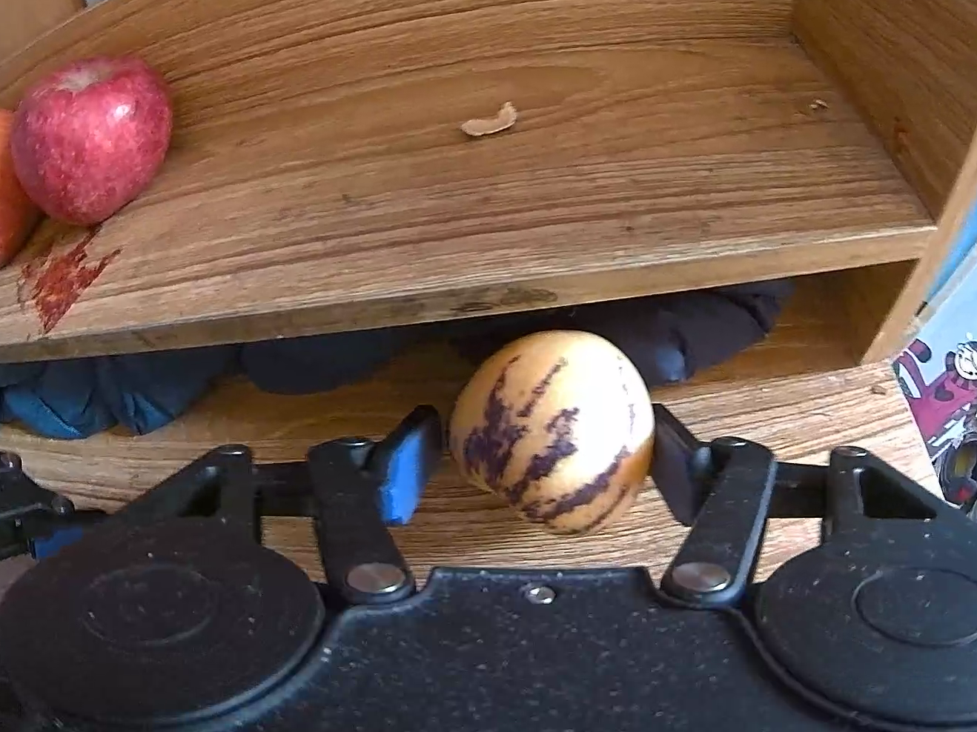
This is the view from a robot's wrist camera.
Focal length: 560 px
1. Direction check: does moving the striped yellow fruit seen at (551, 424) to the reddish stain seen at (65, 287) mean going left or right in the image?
left
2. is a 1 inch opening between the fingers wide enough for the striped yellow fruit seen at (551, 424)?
no
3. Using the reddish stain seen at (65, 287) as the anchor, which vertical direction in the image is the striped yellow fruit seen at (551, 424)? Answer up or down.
down
